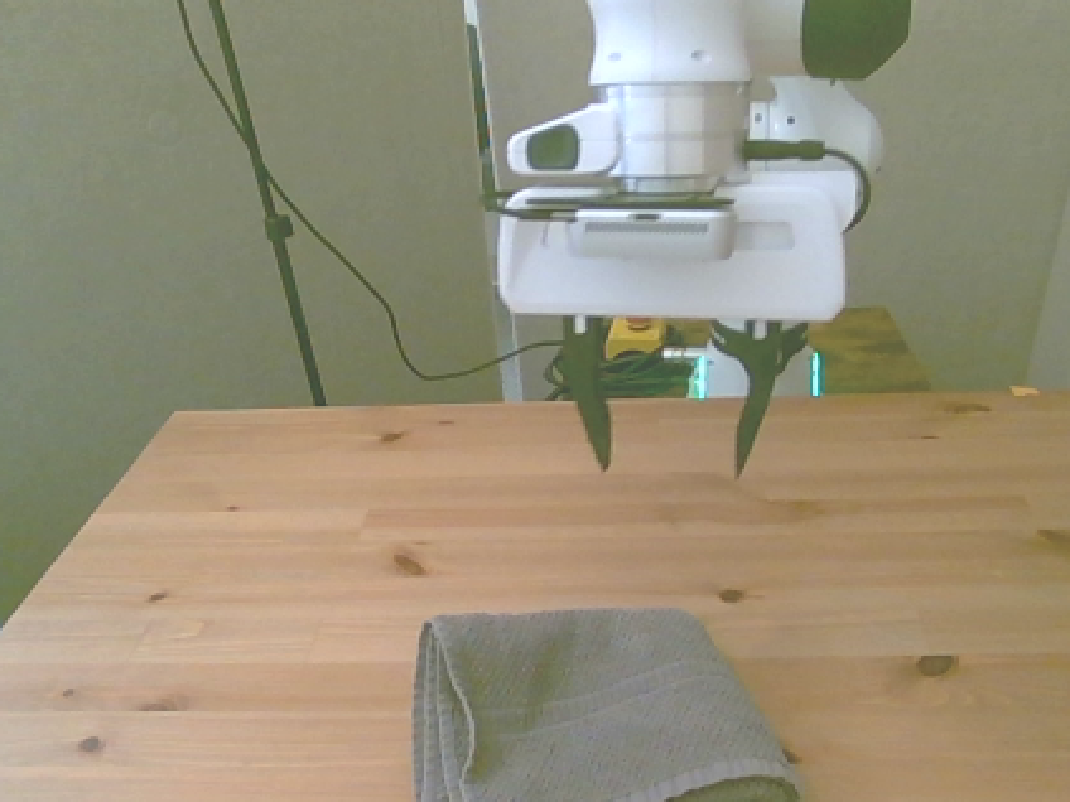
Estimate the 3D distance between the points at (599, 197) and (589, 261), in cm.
3.6
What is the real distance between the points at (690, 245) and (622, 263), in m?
0.039
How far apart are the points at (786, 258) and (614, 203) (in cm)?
9.8
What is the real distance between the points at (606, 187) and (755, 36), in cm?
12.4
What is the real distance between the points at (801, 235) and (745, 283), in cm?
3.9
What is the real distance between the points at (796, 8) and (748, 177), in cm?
9.9
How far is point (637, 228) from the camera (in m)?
0.539
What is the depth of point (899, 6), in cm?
53.4
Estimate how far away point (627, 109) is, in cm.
49.3
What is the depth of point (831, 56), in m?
0.548
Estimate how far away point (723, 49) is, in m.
0.491
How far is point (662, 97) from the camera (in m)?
0.486
